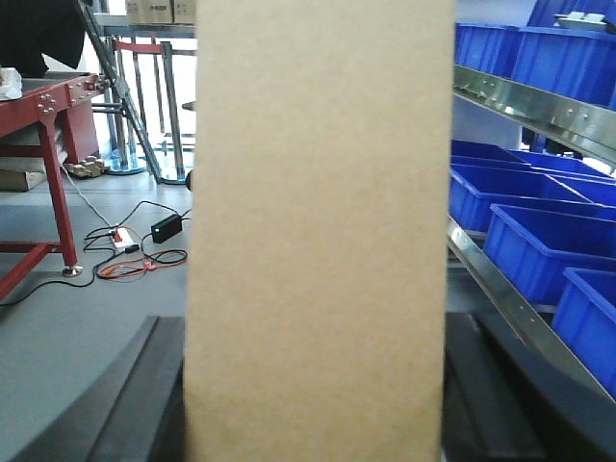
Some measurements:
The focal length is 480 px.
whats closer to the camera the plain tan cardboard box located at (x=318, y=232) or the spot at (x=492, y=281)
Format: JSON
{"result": "plain tan cardboard box located at (x=318, y=232)"}

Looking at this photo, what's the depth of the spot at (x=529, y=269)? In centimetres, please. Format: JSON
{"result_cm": 131}

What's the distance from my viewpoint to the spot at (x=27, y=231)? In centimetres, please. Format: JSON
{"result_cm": 240}

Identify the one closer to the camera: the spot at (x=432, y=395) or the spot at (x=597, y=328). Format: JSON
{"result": "spot at (x=432, y=395)"}

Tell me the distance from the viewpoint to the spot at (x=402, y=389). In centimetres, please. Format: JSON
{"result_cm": 8}

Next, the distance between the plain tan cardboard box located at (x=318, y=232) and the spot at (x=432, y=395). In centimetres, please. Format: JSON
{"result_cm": 4}

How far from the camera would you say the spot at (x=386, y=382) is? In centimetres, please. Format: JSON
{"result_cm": 8}

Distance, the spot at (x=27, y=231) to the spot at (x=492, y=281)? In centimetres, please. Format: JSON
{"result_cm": 217}

